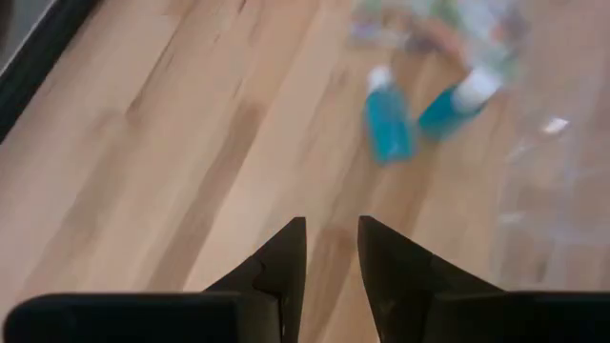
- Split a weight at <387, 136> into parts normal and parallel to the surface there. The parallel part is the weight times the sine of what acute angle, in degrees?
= 19
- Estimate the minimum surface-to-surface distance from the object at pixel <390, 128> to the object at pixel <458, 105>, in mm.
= 9
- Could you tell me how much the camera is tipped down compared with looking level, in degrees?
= 77
